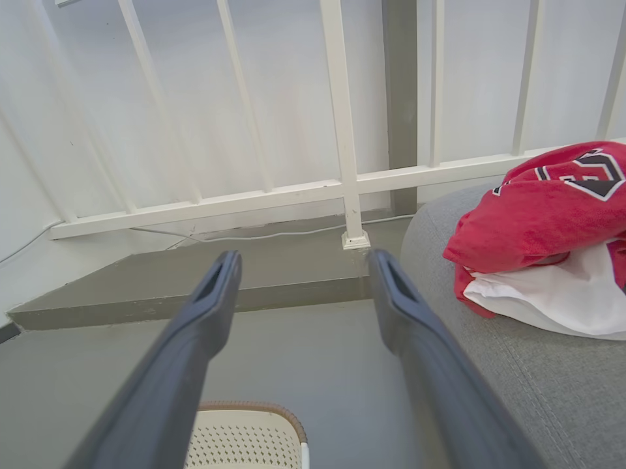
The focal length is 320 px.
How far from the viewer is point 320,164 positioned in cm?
101.8

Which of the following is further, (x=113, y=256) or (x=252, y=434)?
(x=113, y=256)

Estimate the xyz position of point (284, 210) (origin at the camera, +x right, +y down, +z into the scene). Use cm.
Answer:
(-9.3, -8.1, 107.6)

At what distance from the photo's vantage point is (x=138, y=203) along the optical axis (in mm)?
1030

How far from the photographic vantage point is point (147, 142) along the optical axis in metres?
0.981

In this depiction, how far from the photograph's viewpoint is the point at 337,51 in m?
0.645

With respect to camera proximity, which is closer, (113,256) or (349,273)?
(349,273)

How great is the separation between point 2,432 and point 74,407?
15.5 cm

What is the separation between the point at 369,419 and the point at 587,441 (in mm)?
397

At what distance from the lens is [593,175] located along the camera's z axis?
228 millimetres

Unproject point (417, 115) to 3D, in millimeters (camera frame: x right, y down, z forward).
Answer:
(287, -328, 890)

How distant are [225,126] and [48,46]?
0.454 metres

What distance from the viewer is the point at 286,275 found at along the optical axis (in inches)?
31.52

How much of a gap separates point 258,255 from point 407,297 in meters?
0.839

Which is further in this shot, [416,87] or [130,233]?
[130,233]

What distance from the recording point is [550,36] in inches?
32.72

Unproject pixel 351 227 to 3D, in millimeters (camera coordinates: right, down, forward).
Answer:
(103, -18, 846)

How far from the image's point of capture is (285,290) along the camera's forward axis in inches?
30.70

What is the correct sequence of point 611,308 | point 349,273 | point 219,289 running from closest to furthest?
point 219,289 → point 611,308 → point 349,273

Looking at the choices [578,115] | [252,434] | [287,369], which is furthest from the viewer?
[578,115]

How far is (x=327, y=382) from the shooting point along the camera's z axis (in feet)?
2.018

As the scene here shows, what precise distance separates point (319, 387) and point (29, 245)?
0.879m

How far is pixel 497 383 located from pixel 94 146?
0.893 m
